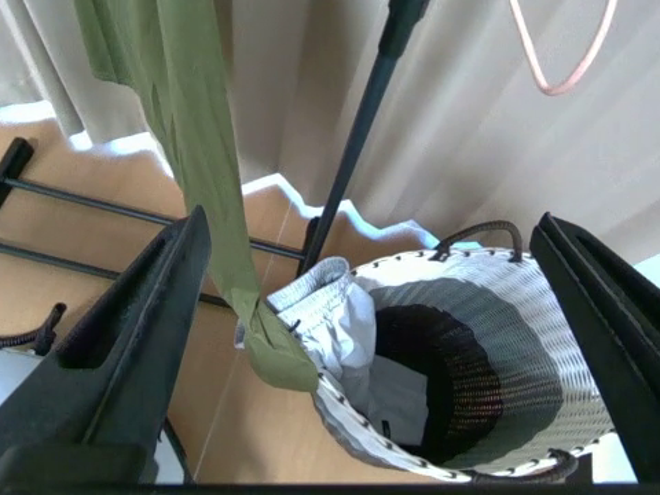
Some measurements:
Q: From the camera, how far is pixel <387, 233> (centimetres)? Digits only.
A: 119
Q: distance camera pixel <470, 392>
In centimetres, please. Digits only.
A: 102
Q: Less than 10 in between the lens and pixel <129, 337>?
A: Yes.
